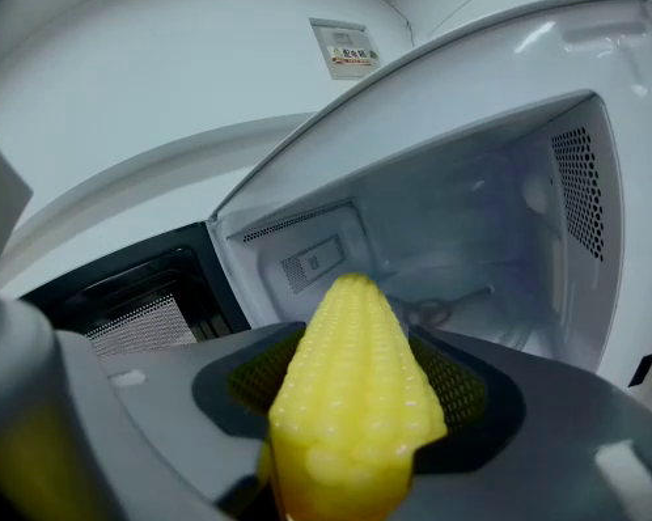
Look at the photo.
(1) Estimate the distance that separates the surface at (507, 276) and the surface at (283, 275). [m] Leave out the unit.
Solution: 0.314
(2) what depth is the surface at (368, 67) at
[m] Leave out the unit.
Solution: 0.896
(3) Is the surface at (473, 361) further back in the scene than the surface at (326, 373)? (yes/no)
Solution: no
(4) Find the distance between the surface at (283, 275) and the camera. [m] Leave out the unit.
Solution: 0.292
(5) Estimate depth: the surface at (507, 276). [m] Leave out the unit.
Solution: 0.198
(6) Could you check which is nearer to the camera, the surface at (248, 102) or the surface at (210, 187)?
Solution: surface at (248, 102)
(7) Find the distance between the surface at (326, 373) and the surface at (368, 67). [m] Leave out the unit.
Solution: 1.536
